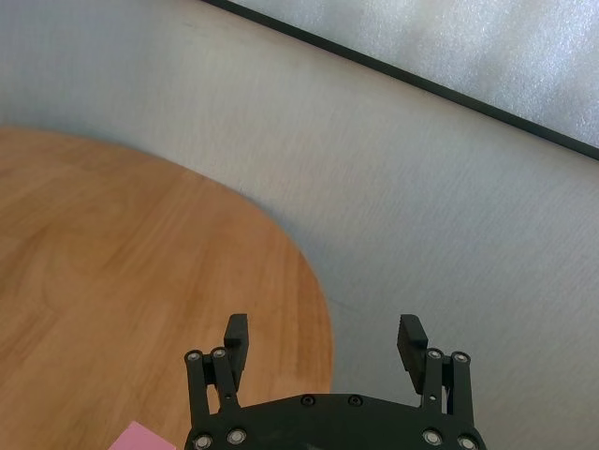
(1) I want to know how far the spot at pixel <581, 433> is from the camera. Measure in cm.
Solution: 59.9 cm
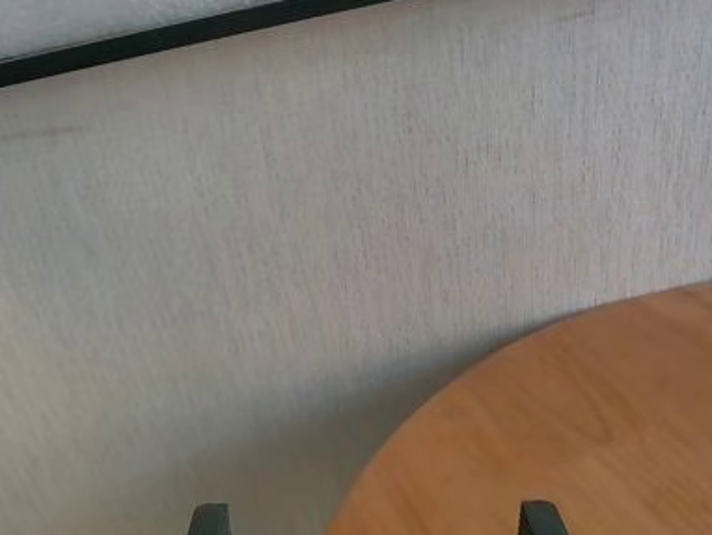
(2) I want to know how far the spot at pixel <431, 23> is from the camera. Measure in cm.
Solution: 42.1 cm
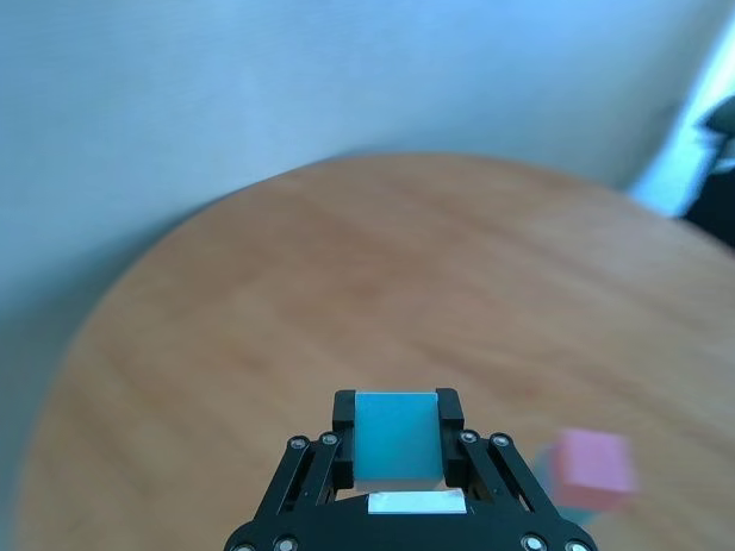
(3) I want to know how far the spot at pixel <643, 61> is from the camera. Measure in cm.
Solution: 85.7 cm
